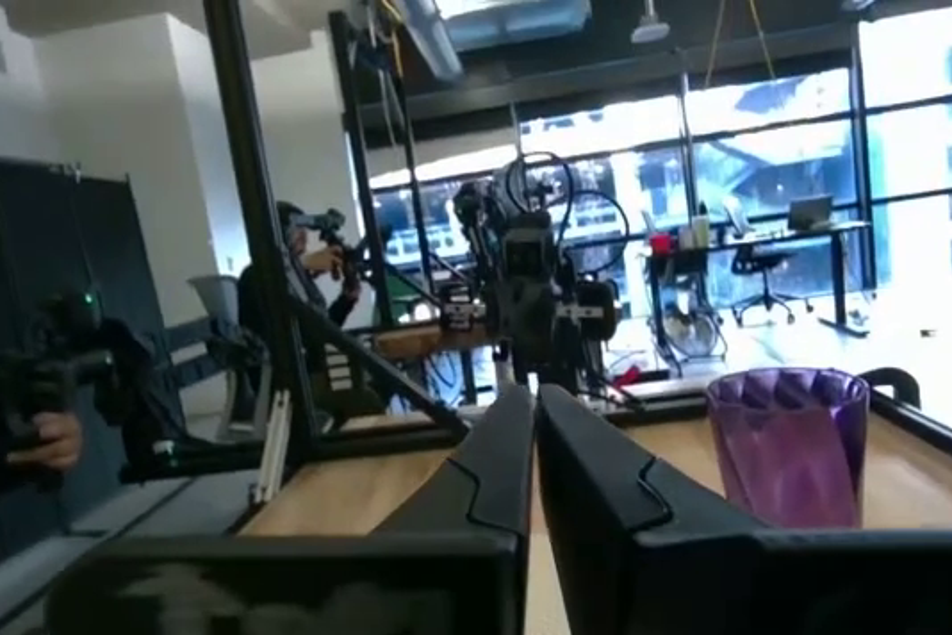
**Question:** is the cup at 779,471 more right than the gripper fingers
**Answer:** Yes

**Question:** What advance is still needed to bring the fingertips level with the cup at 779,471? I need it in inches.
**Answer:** 6.9

